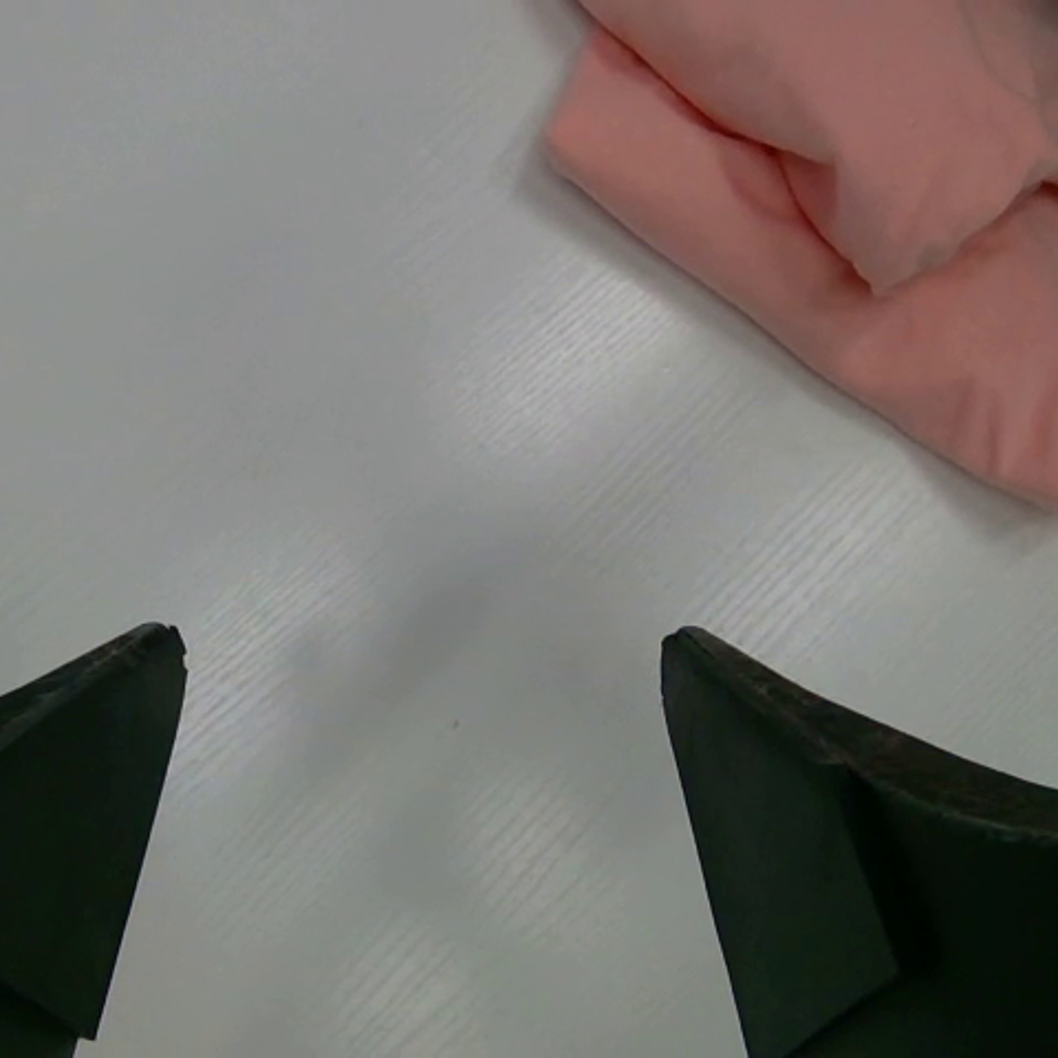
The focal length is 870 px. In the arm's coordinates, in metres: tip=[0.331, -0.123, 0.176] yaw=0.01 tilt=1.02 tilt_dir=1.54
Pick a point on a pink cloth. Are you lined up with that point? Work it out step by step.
Pink cloth: pixel (825, 144)
Where the gripper would land if lowered straight down: (410, 645)
Gap right in the image ≈ 0.137 m
Gap up in the image ≈ 0.164 m
Image right, in the arm's axes = (cos(yaw), sin(yaw)) = (cos(0.01), sin(0.01)) = (1.000, 0.010)
Image up, in the arm's axes = (-sin(yaw), cos(yaw)) = (-0.010, 1.000)
Move = gap right * image right + gap up * image up = 0.137 * (1.000, 0.010) + 0.164 * (-0.010, 1.000) = (0.135, 0.165) m
Goal = tip + move = (0.331, -0.123) + (0.135, 0.165) = (0.466, 0.042) m
Length of the move = sqrt(0.135^2 + 0.165^2) = 0.213 m
Lined up (within 0.02 m)? 0.213 >= 0.02, so no
